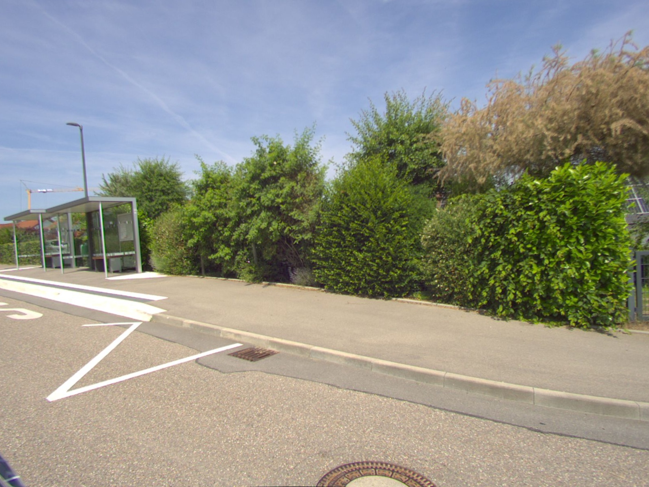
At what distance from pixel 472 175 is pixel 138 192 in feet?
42.1

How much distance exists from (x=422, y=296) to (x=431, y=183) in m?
3.04

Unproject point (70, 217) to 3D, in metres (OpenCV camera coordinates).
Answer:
(-11.43, -1.14, 17.53)

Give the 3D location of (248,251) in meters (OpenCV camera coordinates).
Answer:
(-2.17, 0.21, 11.35)

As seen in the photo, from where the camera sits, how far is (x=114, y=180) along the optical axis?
16141 mm

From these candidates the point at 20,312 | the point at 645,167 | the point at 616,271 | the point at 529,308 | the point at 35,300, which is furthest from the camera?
the point at 35,300

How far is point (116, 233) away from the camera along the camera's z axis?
1484cm

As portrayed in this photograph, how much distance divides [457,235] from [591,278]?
1.98m

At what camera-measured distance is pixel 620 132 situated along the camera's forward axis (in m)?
6.22

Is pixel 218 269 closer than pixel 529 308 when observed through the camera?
No

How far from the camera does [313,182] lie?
30.4ft

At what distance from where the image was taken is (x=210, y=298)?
8.49 m

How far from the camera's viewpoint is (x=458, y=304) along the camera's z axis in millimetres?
7446

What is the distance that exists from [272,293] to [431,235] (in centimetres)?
360

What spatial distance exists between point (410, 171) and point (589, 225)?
416 cm

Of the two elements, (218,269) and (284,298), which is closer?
(284,298)

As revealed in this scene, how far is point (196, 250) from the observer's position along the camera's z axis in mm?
12671

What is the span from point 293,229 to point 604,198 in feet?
19.0

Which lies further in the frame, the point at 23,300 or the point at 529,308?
the point at 23,300

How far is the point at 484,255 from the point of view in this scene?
268 inches

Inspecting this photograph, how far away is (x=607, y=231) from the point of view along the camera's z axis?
601 cm

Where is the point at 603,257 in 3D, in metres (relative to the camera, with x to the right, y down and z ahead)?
(3.97, 0.20, 6.03)

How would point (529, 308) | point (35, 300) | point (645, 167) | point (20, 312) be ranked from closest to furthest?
point (529, 308)
point (645, 167)
point (20, 312)
point (35, 300)
